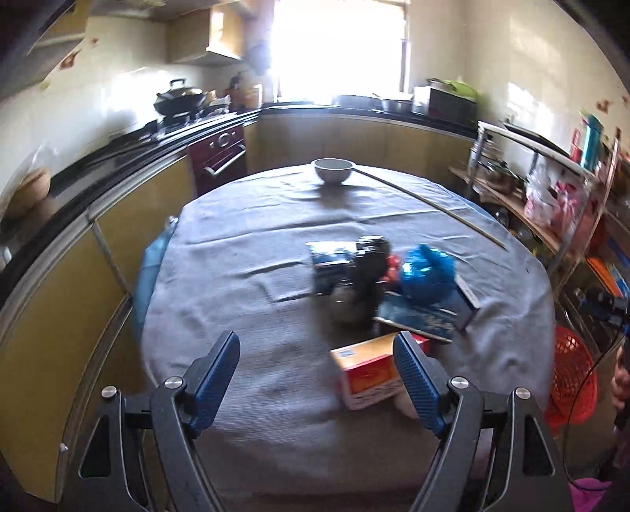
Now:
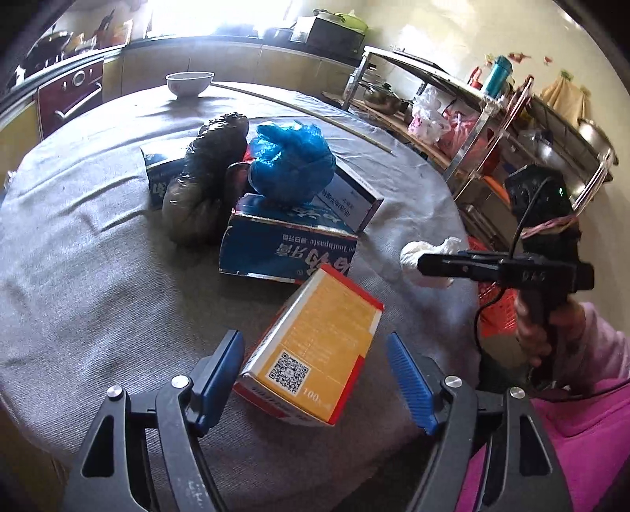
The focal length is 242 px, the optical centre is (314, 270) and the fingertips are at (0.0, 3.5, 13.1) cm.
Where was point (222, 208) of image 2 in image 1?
[369, 305]
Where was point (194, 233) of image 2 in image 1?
[351, 321]
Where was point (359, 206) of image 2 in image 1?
[464, 311]
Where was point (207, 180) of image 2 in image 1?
[362, 288]
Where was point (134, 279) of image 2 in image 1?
[302, 342]
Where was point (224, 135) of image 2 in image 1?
[374, 257]
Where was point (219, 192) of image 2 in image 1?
[369, 296]
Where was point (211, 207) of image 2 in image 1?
[363, 305]
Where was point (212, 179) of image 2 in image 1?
[365, 288]
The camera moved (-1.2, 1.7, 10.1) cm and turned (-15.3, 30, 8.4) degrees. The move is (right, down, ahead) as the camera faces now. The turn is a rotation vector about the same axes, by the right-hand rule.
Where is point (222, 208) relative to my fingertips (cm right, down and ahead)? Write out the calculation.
Match in image 1: (369, 305)
Lens distortion: too large to triangulate
Depth ≈ 16.6 cm
Right of the camera ≈ -6.8 cm
Down from the camera ≈ -4.6 cm
Offset = (right, down, depth) - fingertips = (-6.8, -4.6, 16.6) - (0.0, 3.5, 13.1) = (-6.8, -8.1, 3.5) cm
Would the fingertips close on that exact spot? no
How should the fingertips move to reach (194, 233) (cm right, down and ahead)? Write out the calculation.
Match in image 1: (351, 321)
Lens distortion: too large to triangulate
Depth ≈ 15.9 cm
Right of the camera ≈ -8.7 cm
Down from the camera ≈ -2.7 cm
Offset = (right, down, depth) - fingertips = (-8.7, -2.7, 15.9) - (0.0, 3.5, 13.1) = (-8.7, -6.2, 2.8) cm
Would the fingertips close on that exact spot? no
